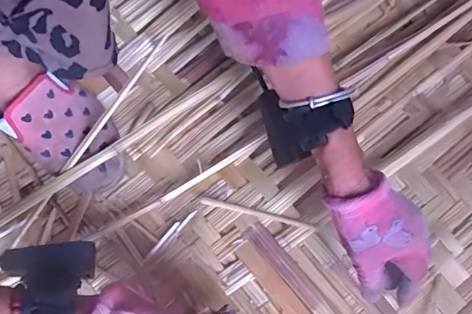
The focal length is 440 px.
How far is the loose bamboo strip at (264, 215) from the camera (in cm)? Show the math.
Edges: (199, 199), (315, 227)
Actual span ≈ 12.8 cm
Span in the image = √((315 − 199)² + (227 − 199)²) = 119 px
Depth = focal length × actual span / span in the image = 440 × 12.8 / 119 = 47.3 cm
